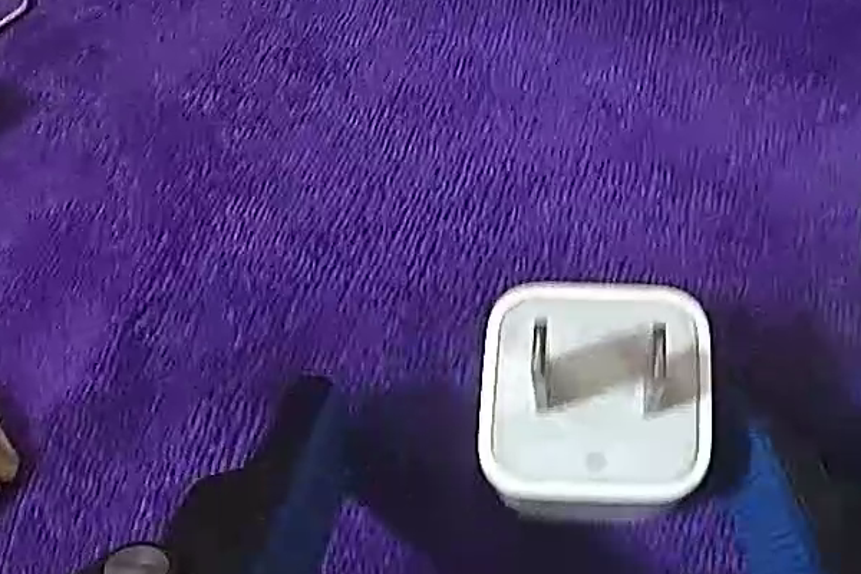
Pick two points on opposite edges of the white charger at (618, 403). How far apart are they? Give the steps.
Physical size ~ 2.7 cm
Edges: (481, 399), (710, 406)
Size in the image = sqrt((710 - 481)**2 + (406 - 399)**2) = 229 px
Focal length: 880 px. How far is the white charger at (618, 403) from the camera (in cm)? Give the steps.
Distance from the camera = focal length * physical size / size in the image = 880 * 2.7 / 229 = 10.4 cm
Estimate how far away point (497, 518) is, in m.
0.121
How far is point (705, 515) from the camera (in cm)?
11.9
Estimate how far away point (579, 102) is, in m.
0.152
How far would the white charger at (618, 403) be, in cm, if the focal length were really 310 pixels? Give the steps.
Distance from the camera = focal length * physical size / size in the image = 310 * 2.7 / 229 = 3.7 cm
